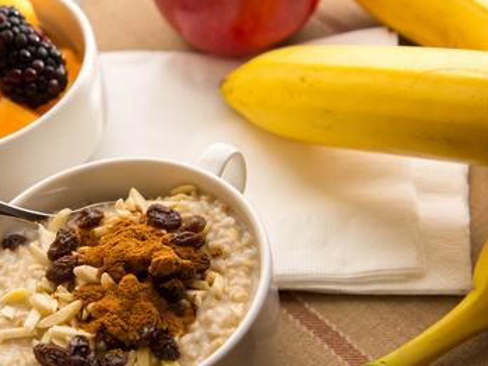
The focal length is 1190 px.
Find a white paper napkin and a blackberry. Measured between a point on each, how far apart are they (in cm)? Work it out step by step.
White paper napkin: pixel (301, 179), depth: about 49.0 cm
Blackberry: pixel (20, 56), depth: about 46.7 cm
Offset across the image: about 12.2 cm
Depth offset = 49.0 - 46.7 = 2.3 cm
Total distance = sqrt(offset across the image^2 + depth offset^2) = sqrt(12.2^2 + 2.3^2) = 12.4 cm
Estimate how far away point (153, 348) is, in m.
0.389
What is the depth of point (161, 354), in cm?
38.6
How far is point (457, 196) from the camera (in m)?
0.476
